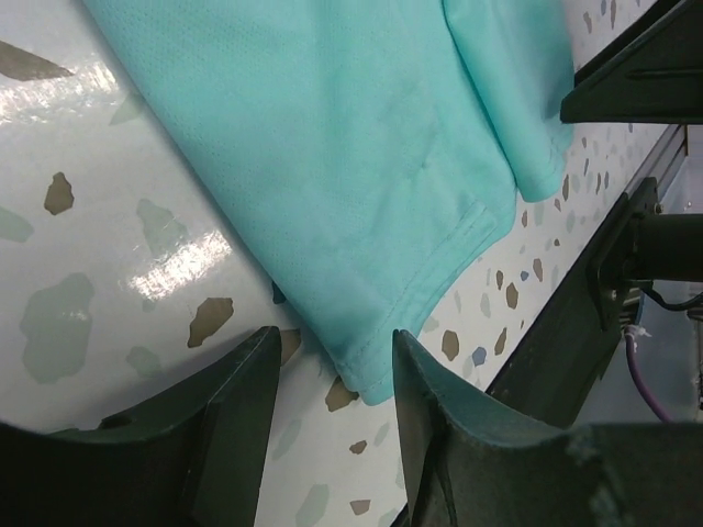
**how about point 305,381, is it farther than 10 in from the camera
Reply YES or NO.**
NO

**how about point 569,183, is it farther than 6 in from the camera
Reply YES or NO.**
YES

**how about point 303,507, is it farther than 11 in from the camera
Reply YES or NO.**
NO

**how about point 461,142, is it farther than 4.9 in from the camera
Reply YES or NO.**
YES

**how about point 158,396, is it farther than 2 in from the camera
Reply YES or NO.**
YES

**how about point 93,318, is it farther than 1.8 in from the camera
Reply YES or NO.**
YES

